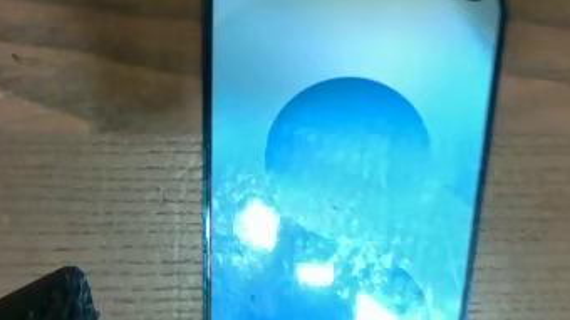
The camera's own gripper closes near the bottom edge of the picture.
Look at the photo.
How big is the gap between the gripper tips and the phone located at (354, 49)?
A. 4.2 cm
B. 2.7 cm
C. 6.5 cm
C. 6.5 cm
